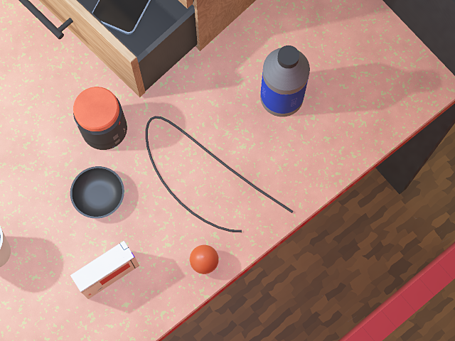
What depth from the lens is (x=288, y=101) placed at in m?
1.310

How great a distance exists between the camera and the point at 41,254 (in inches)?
51.58

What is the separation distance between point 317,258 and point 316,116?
2.052ft

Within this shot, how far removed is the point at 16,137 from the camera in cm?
136.2

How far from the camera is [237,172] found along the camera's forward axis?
4.403ft

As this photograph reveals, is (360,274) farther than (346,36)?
Yes

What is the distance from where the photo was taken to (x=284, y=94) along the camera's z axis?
1282 mm

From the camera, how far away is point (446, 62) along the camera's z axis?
138.7 centimetres

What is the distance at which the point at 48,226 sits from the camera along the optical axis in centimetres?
132.2

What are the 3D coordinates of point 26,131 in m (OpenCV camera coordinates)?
(-0.312, -0.061, 1.365)

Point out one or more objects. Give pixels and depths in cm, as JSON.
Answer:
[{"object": "ball", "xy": [204, 259], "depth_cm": 126.5}, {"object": "jar", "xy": [99, 118], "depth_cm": 126.7}]

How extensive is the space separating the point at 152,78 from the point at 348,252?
0.761 metres

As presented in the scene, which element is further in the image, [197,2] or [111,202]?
[111,202]

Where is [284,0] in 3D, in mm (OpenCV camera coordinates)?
(92, -277, 1429)

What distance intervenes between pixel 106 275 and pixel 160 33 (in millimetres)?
409

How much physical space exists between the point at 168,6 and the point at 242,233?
39.0cm

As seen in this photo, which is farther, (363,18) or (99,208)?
(363,18)

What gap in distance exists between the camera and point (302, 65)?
1.257 metres
